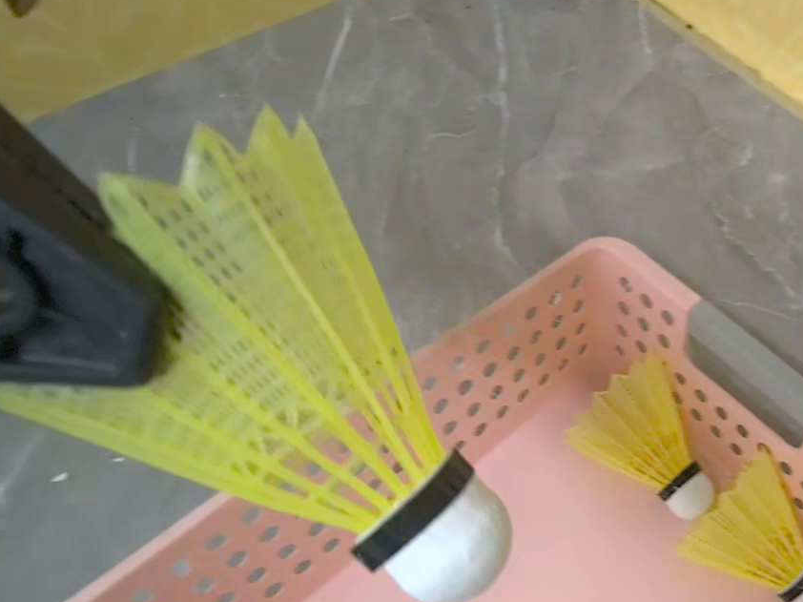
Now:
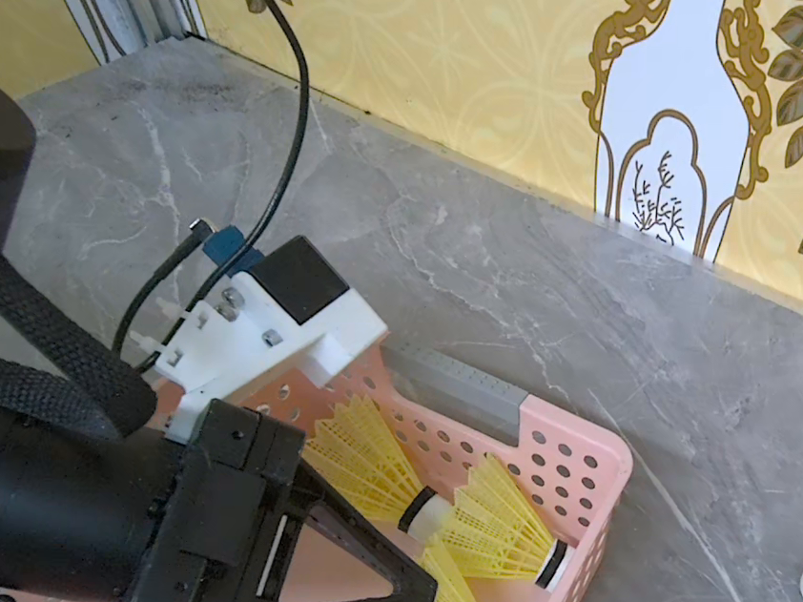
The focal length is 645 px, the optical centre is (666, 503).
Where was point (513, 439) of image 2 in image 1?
[796, 439]
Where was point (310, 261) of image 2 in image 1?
moved
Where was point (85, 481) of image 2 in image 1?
moved
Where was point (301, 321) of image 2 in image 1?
moved
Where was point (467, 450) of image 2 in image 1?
[741, 434]
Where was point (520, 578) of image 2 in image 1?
[766, 585]
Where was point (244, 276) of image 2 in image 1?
moved
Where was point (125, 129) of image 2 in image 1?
[470, 21]
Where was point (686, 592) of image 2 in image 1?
out of view
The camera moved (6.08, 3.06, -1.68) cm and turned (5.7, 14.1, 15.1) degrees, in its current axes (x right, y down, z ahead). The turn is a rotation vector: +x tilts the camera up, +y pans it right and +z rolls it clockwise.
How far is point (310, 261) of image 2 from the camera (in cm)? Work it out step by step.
In image 1: it moved, so can't triangulate
Estimated depth: about 25.0 cm
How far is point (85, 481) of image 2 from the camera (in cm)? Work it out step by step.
In image 1: it moved, so can't triangulate
Estimated depth: about 17.7 cm
